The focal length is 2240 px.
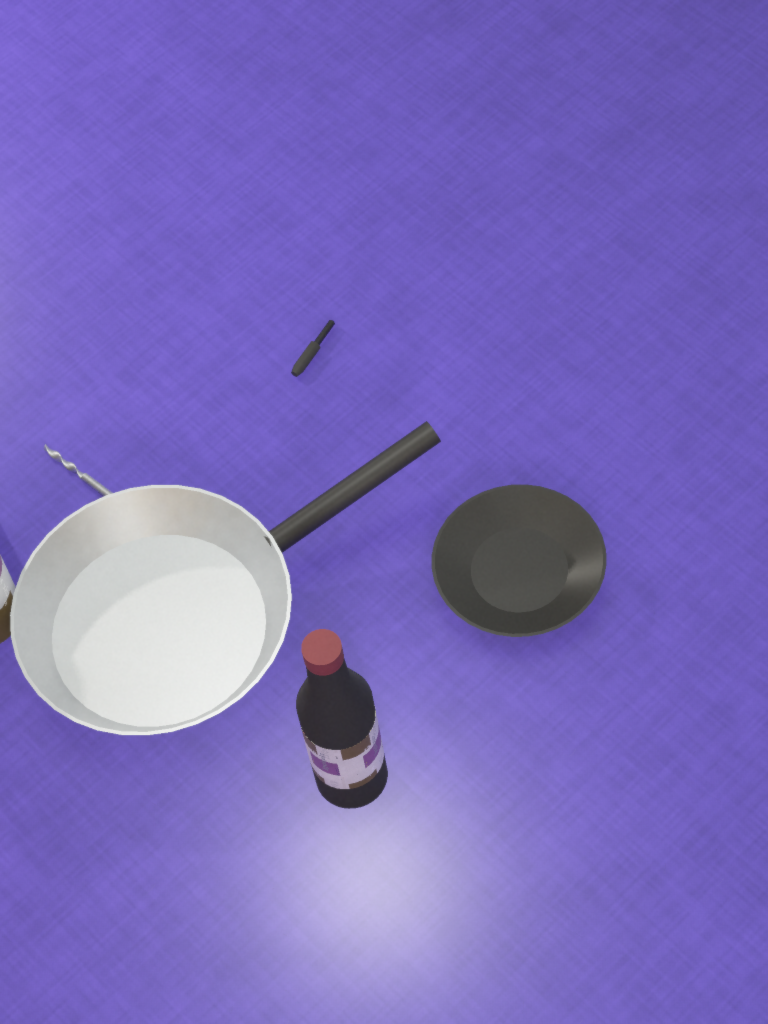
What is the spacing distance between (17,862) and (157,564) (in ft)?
0.954

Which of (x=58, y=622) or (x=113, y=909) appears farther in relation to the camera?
(x=58, y=622)

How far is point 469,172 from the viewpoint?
7.090 ft

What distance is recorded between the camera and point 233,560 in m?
1.958

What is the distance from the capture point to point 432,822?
5.977ft

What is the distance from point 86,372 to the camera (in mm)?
2079

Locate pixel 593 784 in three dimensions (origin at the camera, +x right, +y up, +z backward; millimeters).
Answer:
(171, -222, -1827)

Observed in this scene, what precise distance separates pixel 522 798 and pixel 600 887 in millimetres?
98

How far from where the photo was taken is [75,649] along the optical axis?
192.6cm

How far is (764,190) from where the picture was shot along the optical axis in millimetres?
2120

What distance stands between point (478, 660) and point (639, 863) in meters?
0.224

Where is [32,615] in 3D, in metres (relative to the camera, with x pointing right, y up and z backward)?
(-0.301, -0.089, -1.921)

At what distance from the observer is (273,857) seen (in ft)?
5.965

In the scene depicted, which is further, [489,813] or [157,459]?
[157,459]

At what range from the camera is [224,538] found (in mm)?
1959

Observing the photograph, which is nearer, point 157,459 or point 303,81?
point 157,459

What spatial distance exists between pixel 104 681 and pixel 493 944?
40.5 centimetres

